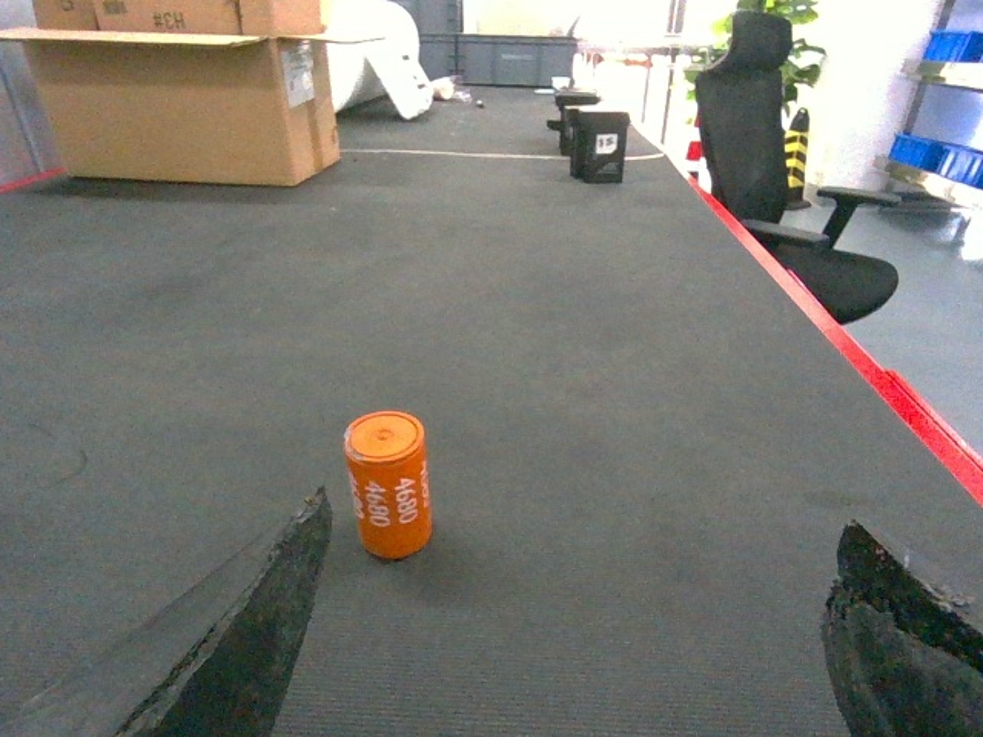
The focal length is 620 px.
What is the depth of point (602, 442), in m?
0.48
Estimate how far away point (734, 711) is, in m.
0.30
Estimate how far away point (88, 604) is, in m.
0.34
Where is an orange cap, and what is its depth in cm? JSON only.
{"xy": [387, 484], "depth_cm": 34.2}
